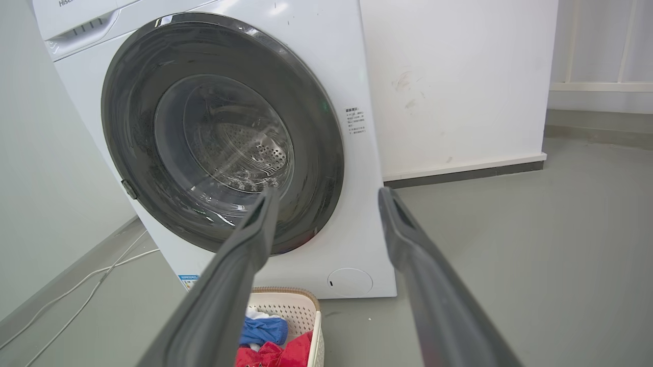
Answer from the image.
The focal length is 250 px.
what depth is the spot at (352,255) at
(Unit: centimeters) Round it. It's about 59 centimeters away.
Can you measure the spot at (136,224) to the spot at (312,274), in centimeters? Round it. Around 123 centimeters, point to point.
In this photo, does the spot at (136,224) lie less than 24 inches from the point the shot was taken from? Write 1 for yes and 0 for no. 0
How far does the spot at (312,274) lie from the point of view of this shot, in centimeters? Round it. Somewhere near 64 centimeters.
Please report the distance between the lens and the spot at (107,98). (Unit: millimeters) The spot at (107,98) sits about 454 millimeters away.
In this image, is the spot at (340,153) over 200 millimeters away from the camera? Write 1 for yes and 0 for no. 1
